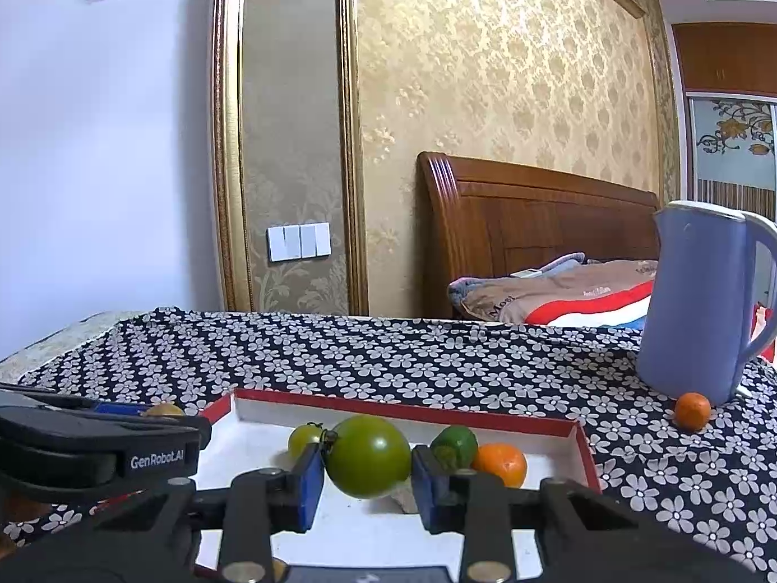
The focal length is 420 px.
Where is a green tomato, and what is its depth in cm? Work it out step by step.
Pixel: (367, 455)
Endpoints: (368, 415), (368, 498)
Apparent size = 498 - 415 = 83 px
Actual size ≈ 2.9 cm
Distance = focal length × actual size / apparent size = 420 × 2.9 / 83 = 14.7 cm
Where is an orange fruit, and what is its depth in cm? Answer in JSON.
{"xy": [691, 410], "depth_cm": 32.9}
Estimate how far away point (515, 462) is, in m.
0.273
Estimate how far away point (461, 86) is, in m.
1.231
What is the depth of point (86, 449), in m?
0.096
